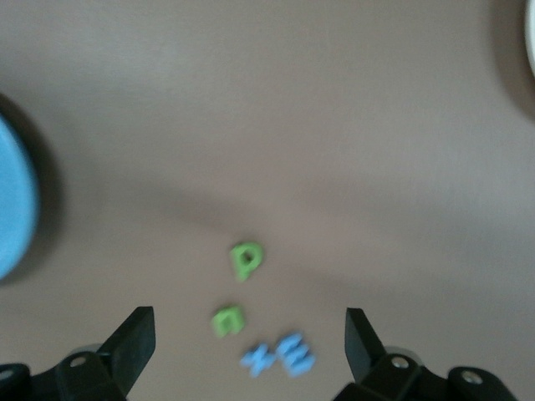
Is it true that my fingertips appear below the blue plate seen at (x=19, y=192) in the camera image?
yes
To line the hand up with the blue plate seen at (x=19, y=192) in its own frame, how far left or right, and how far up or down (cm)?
left: 19.9, then up: 6.3
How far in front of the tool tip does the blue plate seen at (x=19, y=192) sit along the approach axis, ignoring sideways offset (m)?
0.109
